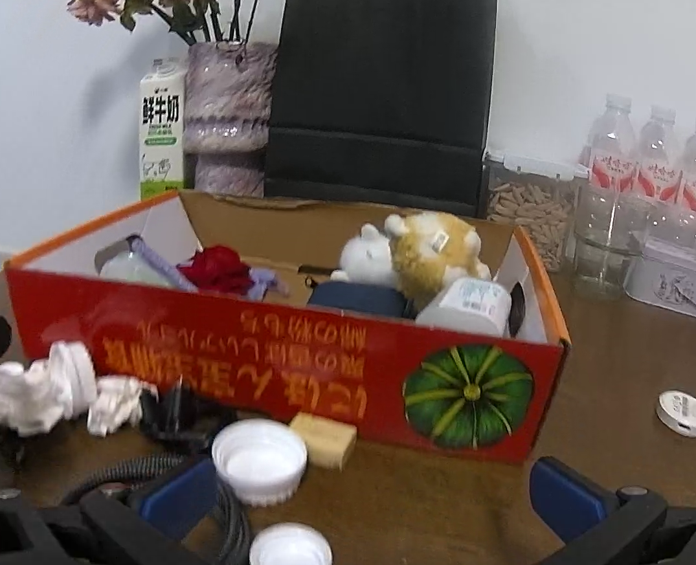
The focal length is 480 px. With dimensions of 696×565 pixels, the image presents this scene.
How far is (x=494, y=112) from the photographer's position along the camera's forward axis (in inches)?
23.28

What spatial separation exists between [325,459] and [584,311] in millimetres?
324

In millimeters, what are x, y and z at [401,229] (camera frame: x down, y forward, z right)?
(-34, 305, 34)

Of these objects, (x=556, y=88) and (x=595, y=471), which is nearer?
(x=595, y=471)

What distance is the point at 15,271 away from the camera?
0.830ft

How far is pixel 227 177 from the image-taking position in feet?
2.038

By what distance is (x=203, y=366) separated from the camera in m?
0.240

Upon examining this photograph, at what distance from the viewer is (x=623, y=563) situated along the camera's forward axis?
6.1cm

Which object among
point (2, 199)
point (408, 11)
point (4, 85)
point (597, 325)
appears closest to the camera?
point (597, 325)

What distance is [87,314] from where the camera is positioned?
24.8 cm

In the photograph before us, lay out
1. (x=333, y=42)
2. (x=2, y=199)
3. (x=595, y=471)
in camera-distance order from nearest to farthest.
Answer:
(x=595, y=471) → (x=333, y=42) → (x=2, y=199)

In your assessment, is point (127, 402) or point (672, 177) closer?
point (127, 402)

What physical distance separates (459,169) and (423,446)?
0.364m

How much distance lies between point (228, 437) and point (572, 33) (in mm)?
613

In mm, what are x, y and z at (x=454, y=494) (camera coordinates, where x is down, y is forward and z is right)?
(97, 203, 49)

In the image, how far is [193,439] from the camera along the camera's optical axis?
0.213 meters

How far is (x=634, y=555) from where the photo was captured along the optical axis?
2.49 inches

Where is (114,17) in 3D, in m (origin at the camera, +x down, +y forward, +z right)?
(-0.368, 0.526, -0.315)

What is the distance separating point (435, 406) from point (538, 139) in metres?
0.490

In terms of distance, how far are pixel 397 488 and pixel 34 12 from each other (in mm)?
1156

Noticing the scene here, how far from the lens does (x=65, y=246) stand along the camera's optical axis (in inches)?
12.30

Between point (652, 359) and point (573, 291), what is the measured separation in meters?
0.147
